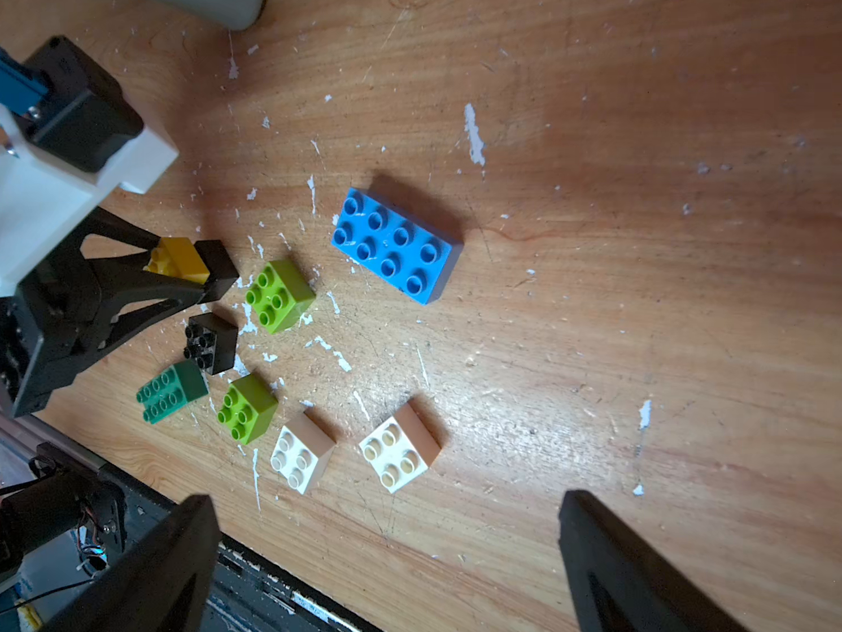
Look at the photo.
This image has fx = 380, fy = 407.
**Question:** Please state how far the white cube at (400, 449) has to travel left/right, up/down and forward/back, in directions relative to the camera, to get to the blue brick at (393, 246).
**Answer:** left: 0.4 centimetres, up: 10.1 centimetres, back: 1.6 centimetres

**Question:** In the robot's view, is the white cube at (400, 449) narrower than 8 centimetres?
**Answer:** yes

